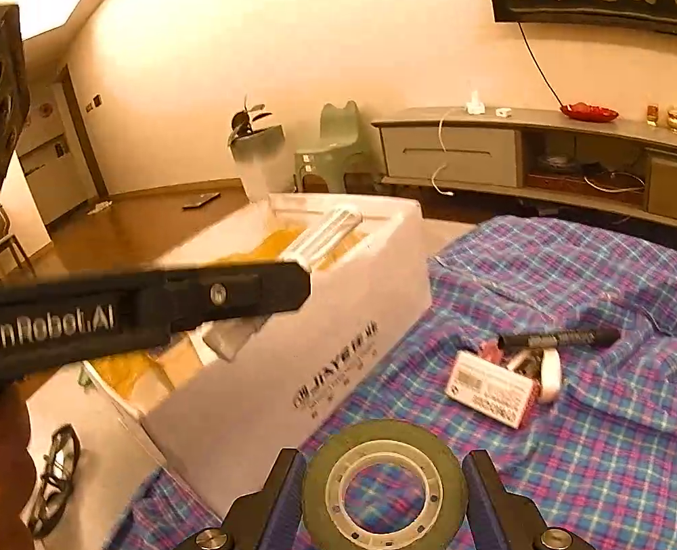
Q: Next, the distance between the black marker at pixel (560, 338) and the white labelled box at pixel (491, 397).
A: Straight line: 8.5 cm.
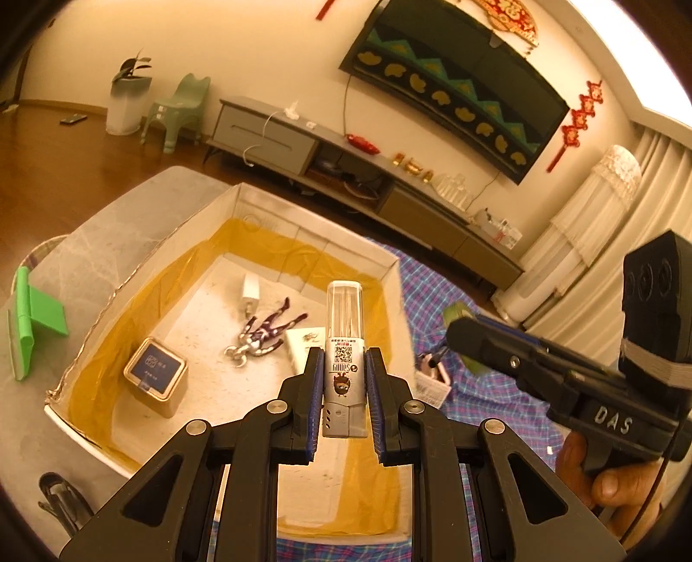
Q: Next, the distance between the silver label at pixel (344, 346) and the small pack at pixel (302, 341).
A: Straight line: 18.4 cm.
